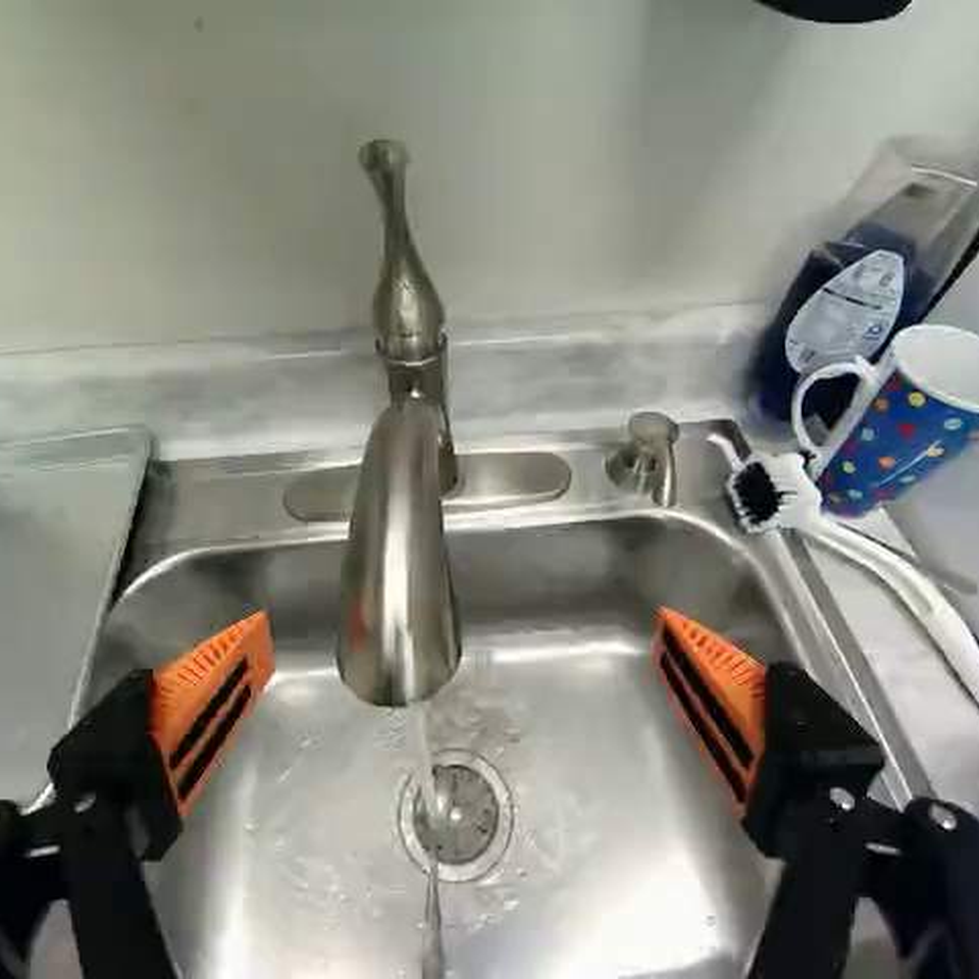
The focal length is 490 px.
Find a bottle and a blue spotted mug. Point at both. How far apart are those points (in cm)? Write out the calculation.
Bottle: at (867, 284), depth ≈ 34.2 cm
Blue spotted mug: at (943, 386), depth ≈ 32.2 cm
Gap across the image ≈ 8.6 cm
Depth gap = 34.2 - 32.2 = 2.0 cm
Distance = √(gap across the image² + depth gap²) = √(8.6² + 2.0²) = 8.8 cm
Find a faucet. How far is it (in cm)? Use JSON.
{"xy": [400, 643], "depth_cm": 18.2}
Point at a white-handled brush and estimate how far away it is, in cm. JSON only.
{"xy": [771, 490], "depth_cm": 38.7}
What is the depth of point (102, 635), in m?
0.359
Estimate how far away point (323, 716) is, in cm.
52.5
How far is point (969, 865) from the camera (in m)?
0.088
